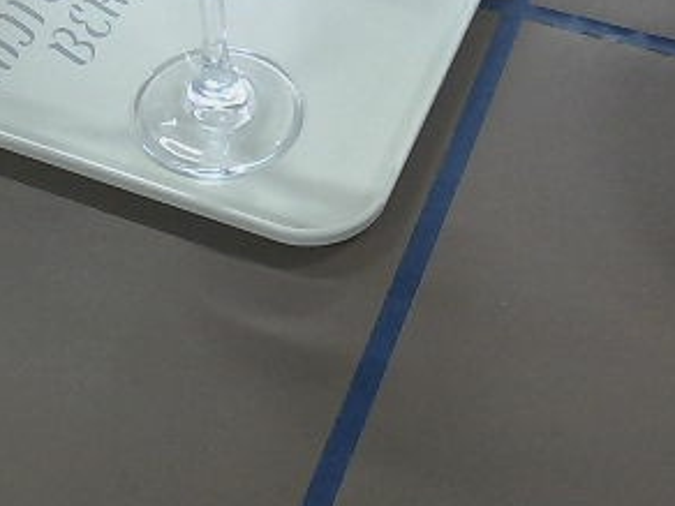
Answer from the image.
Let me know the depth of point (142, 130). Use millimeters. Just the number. 445
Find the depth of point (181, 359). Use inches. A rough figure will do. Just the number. 15
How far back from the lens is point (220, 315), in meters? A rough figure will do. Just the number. 0.40
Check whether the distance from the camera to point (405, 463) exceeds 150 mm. Yes.
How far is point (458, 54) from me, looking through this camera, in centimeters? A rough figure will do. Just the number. 48
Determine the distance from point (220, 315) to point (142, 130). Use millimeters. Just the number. 96
